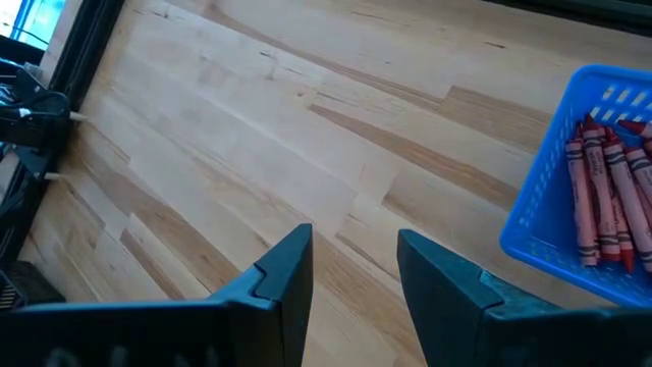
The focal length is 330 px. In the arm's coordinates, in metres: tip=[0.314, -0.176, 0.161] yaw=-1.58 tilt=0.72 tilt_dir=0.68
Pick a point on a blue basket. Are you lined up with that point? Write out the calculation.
Blue basket: at (607, 90)
Spot straight below the gripper: (452, 241)
Error right in the picture ≈ 0.096 m
Error up in the picture ≈ 0.084 m
Picture right, in the arm's axes = (cos(yaw), sin(yaw)) = (cos(-1.58), sin(-1.58)) = (-0.009, -1.000)
Picture up, in the arm's axes = (-sin(yaw), cos(yaw)) = (1.000, -0.009)
Move = error right * picture right + error up * picture up = 0.096 * (-0.009, -1.000) + 0.084 * (1.000, -0.009) = (0.083, -0.097) m
Target = tip + move = (0.314, -0.176) + (0.083, -0.097) = (0.397, -0.273) m
Length of the move = sqrt(0.083^2 + (-0.097)^2) = 0.128 m
Lined up (within 0.02 m)? 0.128 >= 0.02, so no
